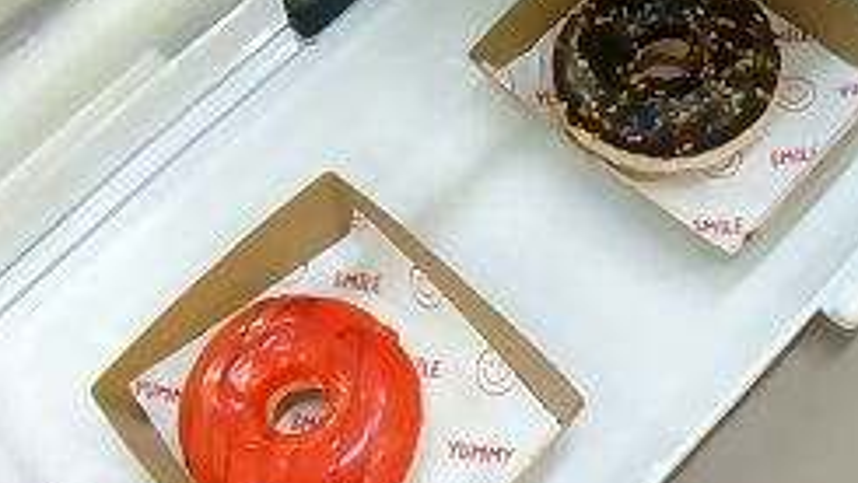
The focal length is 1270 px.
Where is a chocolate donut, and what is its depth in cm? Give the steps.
Position in the image: (667, 57)
Edges: (555, 71), (779, 71)
Apparent size = 779 − 555 = 224 px
True size ≈ 9.0 cm
Distance = focal length × true size ÷ apparent size = 1270 × 9.0 ÷ 224 = 51.0 cm
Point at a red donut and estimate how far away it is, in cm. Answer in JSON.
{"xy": [316, 481], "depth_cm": 42.6}
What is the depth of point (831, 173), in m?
0.509
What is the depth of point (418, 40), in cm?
54.8
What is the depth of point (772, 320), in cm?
47.7
